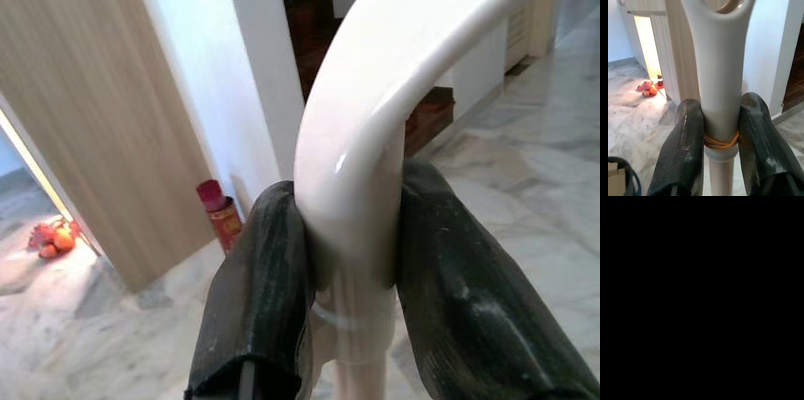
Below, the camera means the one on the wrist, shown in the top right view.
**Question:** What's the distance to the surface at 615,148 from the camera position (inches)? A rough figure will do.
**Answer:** The z-distance from the camera to the surface at 615,148 is 44 inches.

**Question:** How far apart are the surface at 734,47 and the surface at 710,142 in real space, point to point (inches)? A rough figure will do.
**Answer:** A string stretched from the surface at 734,47 to the surface at 710,142 would measure 2 inches.

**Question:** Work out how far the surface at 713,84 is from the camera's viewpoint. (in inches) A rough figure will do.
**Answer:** The surface at 713,84 lies at roughly 3 inches from the camera.

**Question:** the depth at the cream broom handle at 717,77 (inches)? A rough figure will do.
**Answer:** Along the camera's viewing axis, the cream broom handle at 717,77 is 3 inches out.

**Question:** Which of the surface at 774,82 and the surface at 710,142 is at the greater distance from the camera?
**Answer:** Between the surface at 774,82 and the surface at 710,142, the more distant from the lens is the surface at 774,82.

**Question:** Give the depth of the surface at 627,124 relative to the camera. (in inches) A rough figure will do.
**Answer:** The surface at 627,124 has a depth from the camera of 52 inches.

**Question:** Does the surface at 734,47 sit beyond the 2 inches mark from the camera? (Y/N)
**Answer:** Y

